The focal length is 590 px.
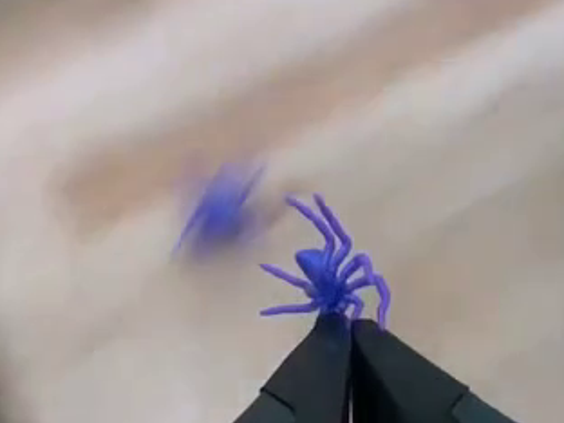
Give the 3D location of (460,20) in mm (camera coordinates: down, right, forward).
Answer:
(-57, 53, 176)

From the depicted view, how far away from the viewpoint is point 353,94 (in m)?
0.18

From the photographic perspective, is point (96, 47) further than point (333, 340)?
Yes

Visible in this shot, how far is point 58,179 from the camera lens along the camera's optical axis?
0.18 meters

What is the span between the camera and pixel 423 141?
17.4 centimetres

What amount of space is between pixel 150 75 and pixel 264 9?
4.0 cm

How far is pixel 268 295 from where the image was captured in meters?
0.18

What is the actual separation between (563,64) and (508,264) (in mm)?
61

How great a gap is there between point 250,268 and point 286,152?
1.44 inches

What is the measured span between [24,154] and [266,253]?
8.3cm

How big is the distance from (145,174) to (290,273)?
2.12 inches

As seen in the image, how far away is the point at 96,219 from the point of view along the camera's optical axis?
183 mm

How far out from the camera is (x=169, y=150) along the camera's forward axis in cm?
18.2

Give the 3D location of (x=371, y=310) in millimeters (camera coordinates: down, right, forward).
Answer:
(29, 27, 172)

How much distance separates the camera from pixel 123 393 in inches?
6.99

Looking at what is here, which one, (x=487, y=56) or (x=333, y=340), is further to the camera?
(x=487, y=56)

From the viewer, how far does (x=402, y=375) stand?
78 millimetres

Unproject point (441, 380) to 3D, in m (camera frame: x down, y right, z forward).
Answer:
(0.022, 0.021, 0.075)

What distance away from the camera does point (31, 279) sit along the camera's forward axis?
0.601 ft

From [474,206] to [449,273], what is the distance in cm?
2.1
